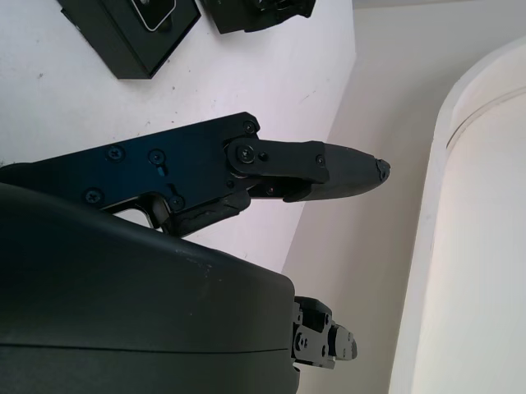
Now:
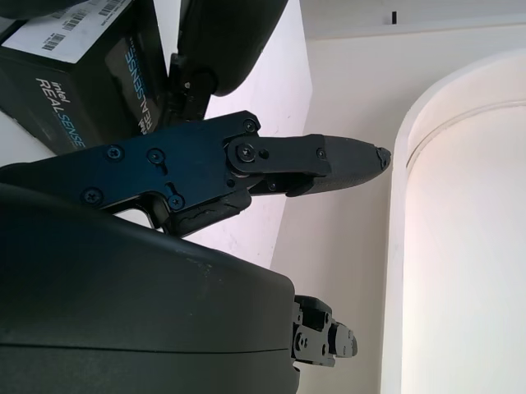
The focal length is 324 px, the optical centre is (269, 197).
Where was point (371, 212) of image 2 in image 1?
[406, 185]
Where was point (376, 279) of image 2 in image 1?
[403, 251]
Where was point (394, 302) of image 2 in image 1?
[419, 272]
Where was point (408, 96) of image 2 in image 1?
[459, 69]
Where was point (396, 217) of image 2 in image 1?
[430, 190]
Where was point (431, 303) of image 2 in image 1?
[458, 279]
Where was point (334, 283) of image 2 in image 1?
[359, 251]
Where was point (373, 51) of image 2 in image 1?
[426, 20]
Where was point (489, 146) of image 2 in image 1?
out of view
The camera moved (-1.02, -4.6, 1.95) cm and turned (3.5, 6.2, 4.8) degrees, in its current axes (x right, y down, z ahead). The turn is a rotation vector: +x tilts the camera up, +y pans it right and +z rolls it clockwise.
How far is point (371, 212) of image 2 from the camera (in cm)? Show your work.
In image 1: (406, 185)
Lens distortion: small
With the camera's turn undone = (406, 185) rotated by (-3.5, -6.2, -4.8) degrees = (366, 195)
Shift in y = 195 - 212 = -17 px
Pixels from centre = 195 - 197 = -2 px
Depth = (focal length × move down - pixels from centre × move ahead) / shift = (324 × (-4.6) - (-2) × 1.95) / (-17) = (-1490.4 - (-3.9)) / (-17) = -1486.5 / (-17) = 87.4 cm
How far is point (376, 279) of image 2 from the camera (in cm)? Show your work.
In image 1: (403, 251)
Lens distortion: small
With the camera's turn undone = (403, 251) rotated by (-3.5, -6.2, -4.8) degrees = (369, 259)
Shift in y = 259 - 279 = -20 px
Pixels from centre = 259 - 197 = 62 px
Depth = (focal length × move down - pixels from centre × move ahead) / shift = (324 × (-4.6) - 62 × 1.95) / (-20) = (-1490.4 - 120.9) / (-20) = -1611.3 / (-20) = 80.6 cm
